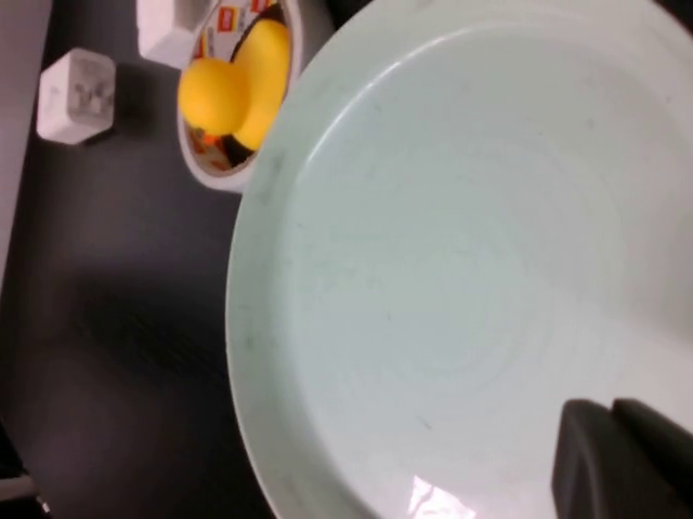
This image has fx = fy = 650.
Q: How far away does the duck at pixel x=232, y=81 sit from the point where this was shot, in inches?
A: approx. 10.5in
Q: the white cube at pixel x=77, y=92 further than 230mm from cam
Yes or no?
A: yes
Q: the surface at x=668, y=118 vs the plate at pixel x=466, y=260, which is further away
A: the plate at pixel x=466, y=260
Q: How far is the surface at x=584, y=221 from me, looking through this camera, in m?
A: approx. 0.188m
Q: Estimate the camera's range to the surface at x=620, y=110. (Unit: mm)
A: approx. 182mm
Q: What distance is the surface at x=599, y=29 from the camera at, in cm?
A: approx. 18.6cm
